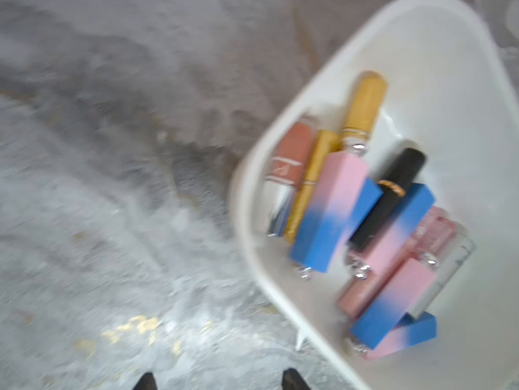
Shifting the gripper to the camera's right: is that moving closer to the lipstick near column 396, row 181? -> Yes.
If a hand at the photo's centre reaches for the lipstick, does it go right or left? -> Right.
For someone facing the lens head-on, which arm, right or left, could reach the white rounded plastic storage box near column 451, row 105 without crossing their body? -> Left.
